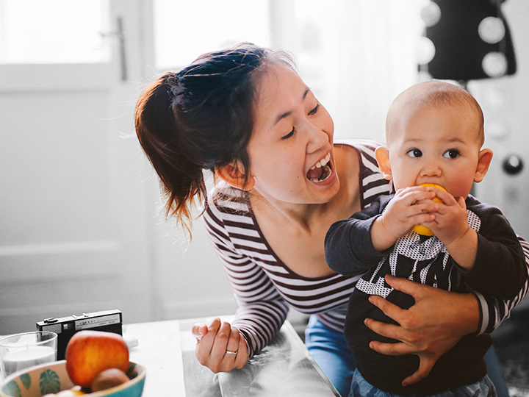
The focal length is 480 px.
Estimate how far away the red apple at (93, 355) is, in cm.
54.2
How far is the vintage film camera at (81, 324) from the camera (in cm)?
83.7
